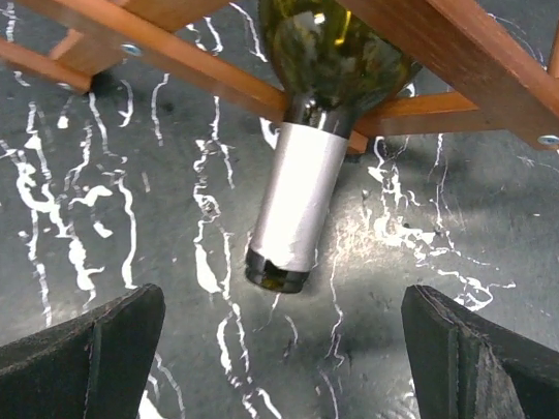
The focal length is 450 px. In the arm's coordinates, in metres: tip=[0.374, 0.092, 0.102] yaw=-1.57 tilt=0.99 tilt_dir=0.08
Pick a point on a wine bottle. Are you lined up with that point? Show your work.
Wine bottle: pixel (343, 69)
Spot straight below the gripper: (299, 294)
Error right in the picture ~ 0.021 m
Error up in the picture ~ 0.083 m
Picture right, in the arm's axes = (cos(yaw), sin(yaw)) = (cos(-1.57), sin(-1.57)) = (0.001, -1.000)
Picture up, in the arm's axes = (-sin(yaw), cos(yaw)) = (1.000, 0.001)
Move = error right * picture right + error up * picture up = 0.021 * (0.001, -1.000) + 0.083 * (1.000, 0.001) = (0.083, -0.021) m
Target = tip + move = (0.374, 0.092) + (0.083, -0.021) = (0.457, 0.071) m
Distance to move = sqrt(0.083**2 + (-0.021)**2) = 0.086 m
Lined up (within 0.02 m)? 0.086 >= 0.02, so no
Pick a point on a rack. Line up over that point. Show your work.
Rack: pixel (551, 103)
Spot straight below the gripper: (299, 294)
Error right in the picture ~ 0.082 m
Error up in the picture ~ 0.055 m
Picture right, in the arm's axes = (cos(yaw), sin(yaw)) = (cos(-1.57), sin(-1.57)) = (0.001, -1.000)
Picture up, in the arm's axes = (-sin(yaw), cos(yaw)) = (1.000, 0.001)
Move = error right * picture right + error up * picture up = 0.082 * (0.001, -1.000) + 0.055 * (1.000, 0.001) = (0.055, -0.082) m
Target = tip + move = (0.374, 0.092) + (0.055, -0.082) = (0.429, 0.010) m
Distance to move = sqrt(0.055**2 + (-0.082)**2) = 0.099 m
Lined up already (within 0.02 m)? 0.099 >= 0.02, so no
